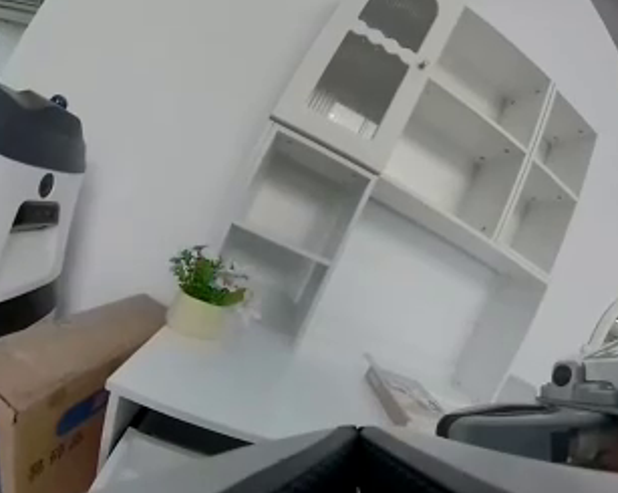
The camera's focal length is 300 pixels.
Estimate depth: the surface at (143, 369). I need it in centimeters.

43.9 cm

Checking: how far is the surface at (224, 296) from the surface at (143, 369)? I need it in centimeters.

23.0 cm

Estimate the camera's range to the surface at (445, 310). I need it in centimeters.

107.0 cm

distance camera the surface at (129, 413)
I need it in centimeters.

48.3 cm

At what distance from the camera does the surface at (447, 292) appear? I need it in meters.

1.066 m

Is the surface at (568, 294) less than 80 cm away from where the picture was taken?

No

